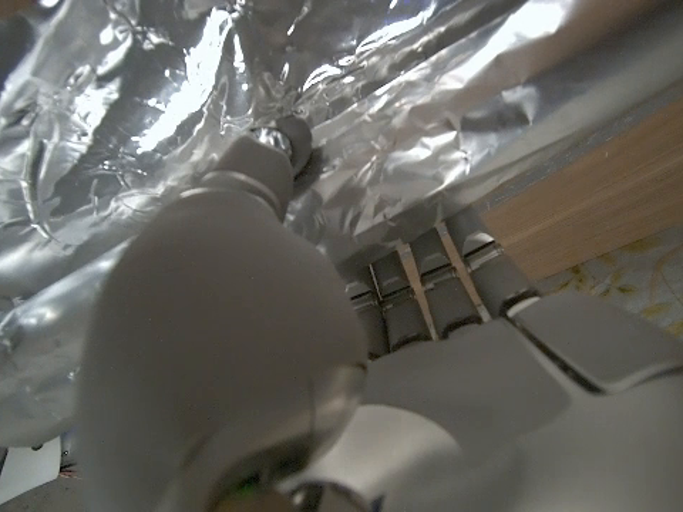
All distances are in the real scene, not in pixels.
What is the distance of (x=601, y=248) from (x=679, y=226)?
3.30 inches

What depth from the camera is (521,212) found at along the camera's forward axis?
1.002 ft

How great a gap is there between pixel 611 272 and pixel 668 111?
0.807 feet

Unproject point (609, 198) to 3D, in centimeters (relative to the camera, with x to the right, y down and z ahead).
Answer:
(27.2, -5.4, 29.7)

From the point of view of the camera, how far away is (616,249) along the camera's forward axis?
1.303 ft

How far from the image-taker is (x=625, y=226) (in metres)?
0.350

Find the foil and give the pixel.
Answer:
[138, 114]

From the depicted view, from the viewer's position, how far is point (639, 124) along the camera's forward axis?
219mm

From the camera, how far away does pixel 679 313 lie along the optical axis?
31.9 cm

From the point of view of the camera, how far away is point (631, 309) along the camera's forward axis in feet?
1.169

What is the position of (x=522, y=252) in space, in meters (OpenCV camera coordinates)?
(0.231, -0.004, 0.381)

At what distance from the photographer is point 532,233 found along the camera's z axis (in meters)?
0.346

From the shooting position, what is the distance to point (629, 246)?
1.270 ft
